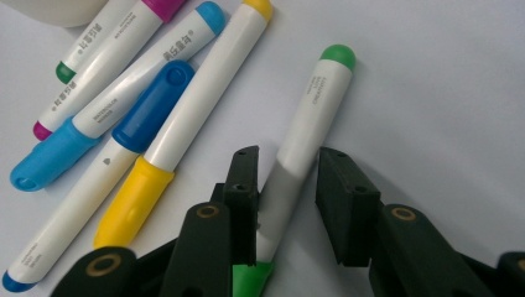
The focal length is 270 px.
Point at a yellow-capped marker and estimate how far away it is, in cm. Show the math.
Location: (131, 206)
Edges: (170, 116), (196, 133)
Size in the image = √((196 - 170)² + (133 - 116)²) = 31 px
Physical size ≈ 1.4 cm
Depth = focal length × physical size / size in the image = 270 × 1.4 / 31 = 12.2 cm
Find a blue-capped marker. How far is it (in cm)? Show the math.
Location: (134, 133)
Edges: (87, 168), (111, 188)
Size in the image = √((111 - 87)² + (188 - 168)²) = 31 px
Physical size ≈ 1.5 cm
Depth = focal length × physical size / size in the image = 270 × 1.5 / 31 = 13.1 cm
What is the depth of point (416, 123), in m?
0.106
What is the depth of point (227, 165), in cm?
12.2
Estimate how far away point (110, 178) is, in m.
0.128
